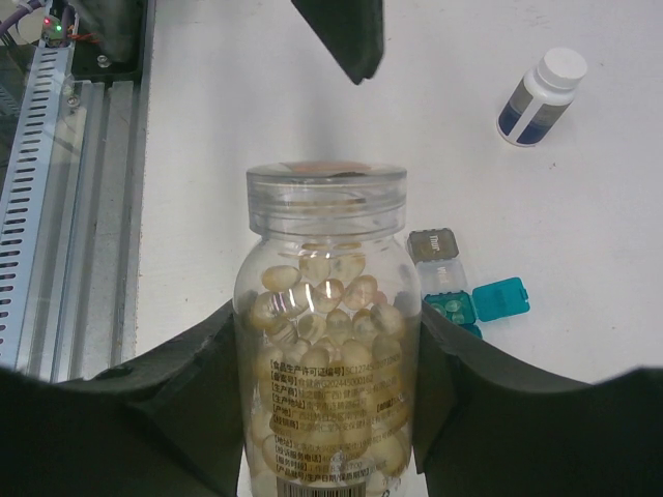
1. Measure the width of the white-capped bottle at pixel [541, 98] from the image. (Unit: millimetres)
About 49 mm, judging by the image.
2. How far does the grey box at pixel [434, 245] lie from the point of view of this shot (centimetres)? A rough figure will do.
34 cm.
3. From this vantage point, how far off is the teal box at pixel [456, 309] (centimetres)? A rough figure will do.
The camera is 32 cm from the teal box at pixel [456, 309].
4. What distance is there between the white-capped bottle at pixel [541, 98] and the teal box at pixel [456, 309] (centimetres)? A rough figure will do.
They're about 21 cm apart.
